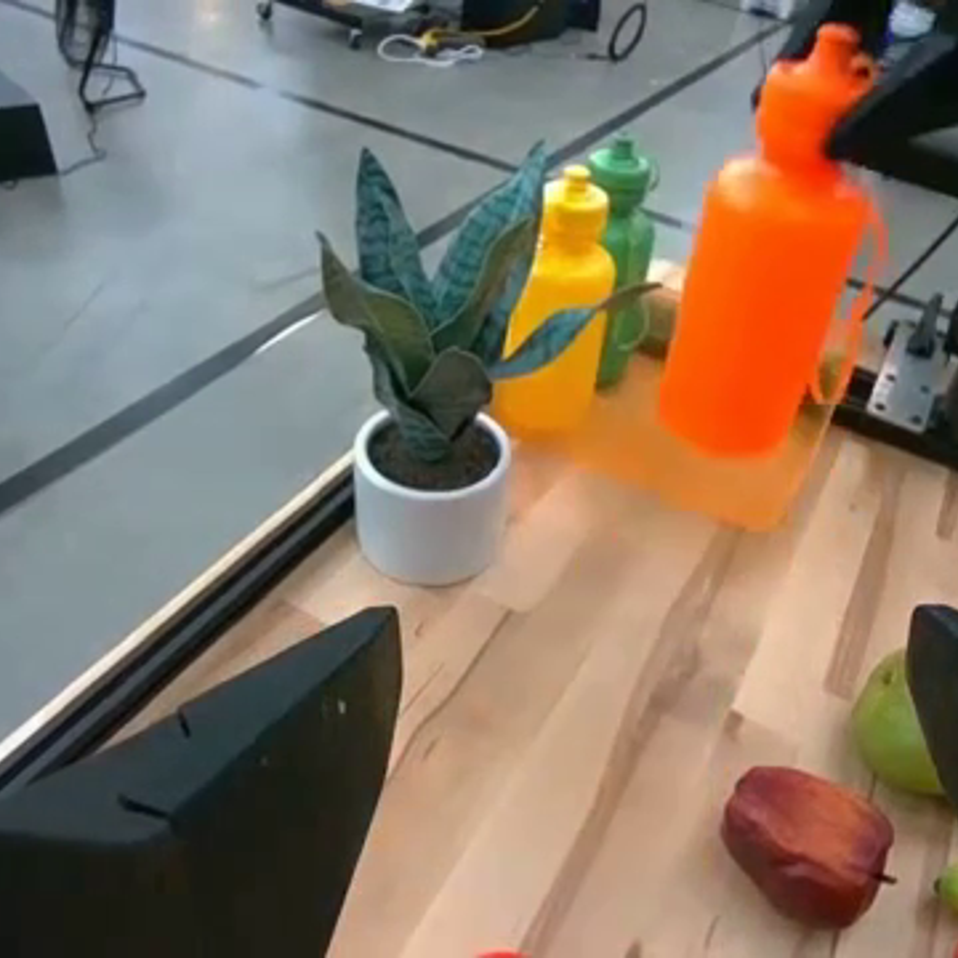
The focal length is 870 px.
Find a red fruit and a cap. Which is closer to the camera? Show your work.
Red fruit: pixel (807, 836), depth ~ 38.7 cm
Cap: pixel (578, 203), depth ~ 56.2 cm
Comparison: 38.7 < 56.2
Answer: red fruit
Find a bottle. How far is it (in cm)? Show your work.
Position in the image: (783, 222)
Opposite edges: (704, 214), (847, 264)
Apparent size = sqrt((847 - 704)**2 + (264 - 214)**2) = 151 px
True size ~ 6.6 cm
Depth = focal length * true size / apparent size = 870 * 6.6 / 151 = 38.0 cm
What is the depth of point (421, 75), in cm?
385.6
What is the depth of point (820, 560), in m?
0.607
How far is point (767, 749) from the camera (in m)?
0.483
